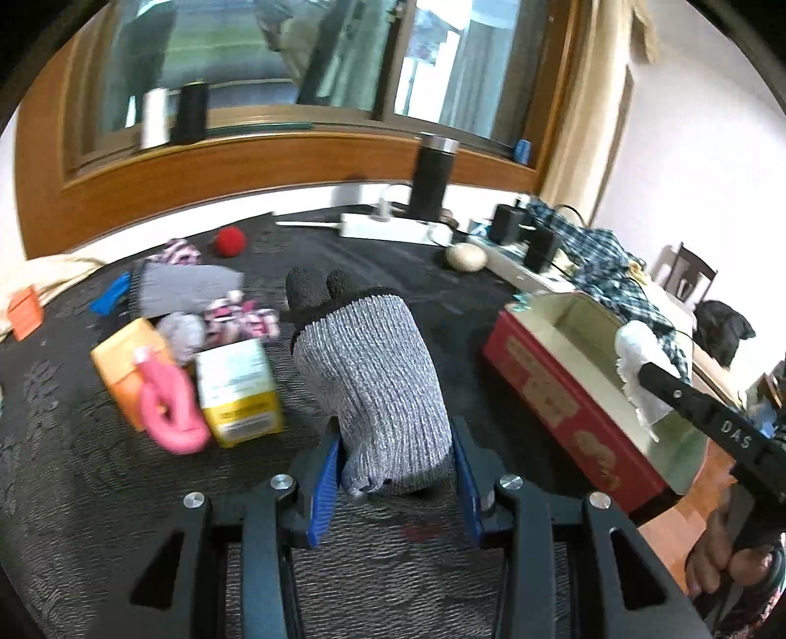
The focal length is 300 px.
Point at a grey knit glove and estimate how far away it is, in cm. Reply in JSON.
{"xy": [369, 384], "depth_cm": 10.1}
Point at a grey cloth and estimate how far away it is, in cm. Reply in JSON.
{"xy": [182, 285], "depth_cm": 20.4}
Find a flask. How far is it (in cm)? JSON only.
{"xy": [433, 172], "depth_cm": 45.9}
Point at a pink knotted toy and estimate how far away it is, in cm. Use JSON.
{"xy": [167, 403], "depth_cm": 15.3}
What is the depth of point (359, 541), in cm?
14.7
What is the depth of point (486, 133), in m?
0.904
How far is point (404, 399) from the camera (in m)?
0.101
